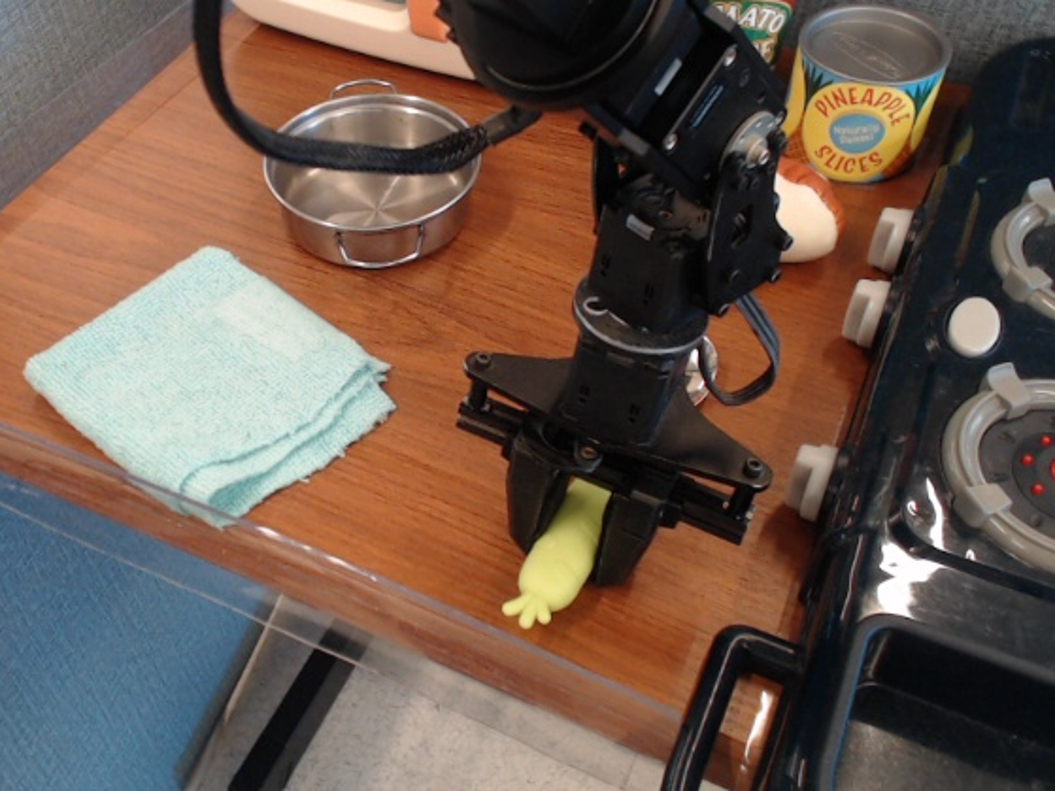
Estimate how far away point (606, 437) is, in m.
0.354
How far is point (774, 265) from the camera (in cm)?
32.5
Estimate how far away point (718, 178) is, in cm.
27.7
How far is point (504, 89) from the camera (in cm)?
22.7
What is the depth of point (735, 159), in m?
0.274
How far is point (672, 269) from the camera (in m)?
0.303
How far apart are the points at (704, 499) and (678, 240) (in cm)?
10.2
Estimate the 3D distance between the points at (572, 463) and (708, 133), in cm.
14.6
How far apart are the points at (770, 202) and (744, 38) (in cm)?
6.0
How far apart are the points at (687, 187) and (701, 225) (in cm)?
3.7
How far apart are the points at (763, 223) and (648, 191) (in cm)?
3.3
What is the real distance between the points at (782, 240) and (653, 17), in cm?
12.0
